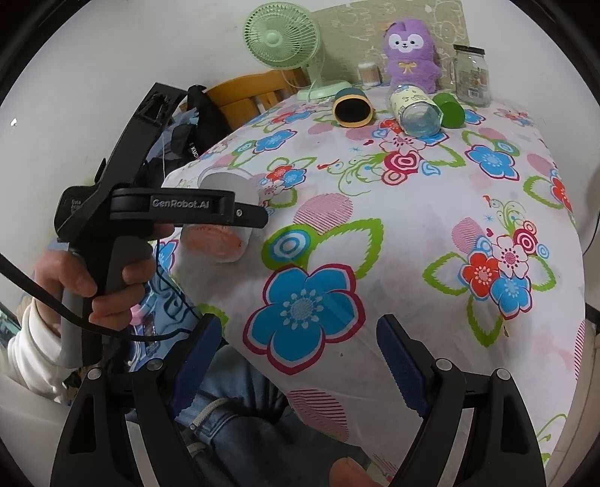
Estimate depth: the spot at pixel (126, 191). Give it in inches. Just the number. 4.0
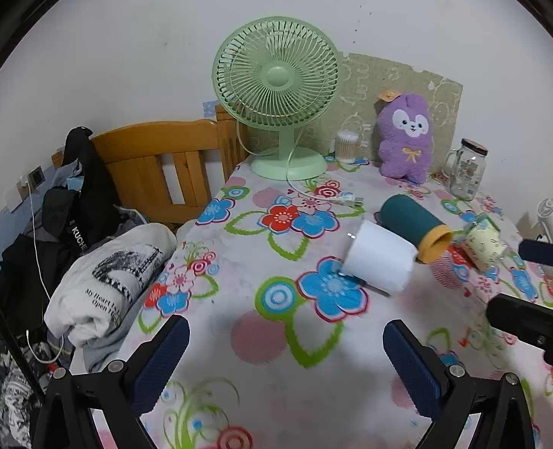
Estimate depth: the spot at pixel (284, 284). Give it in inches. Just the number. 10.4
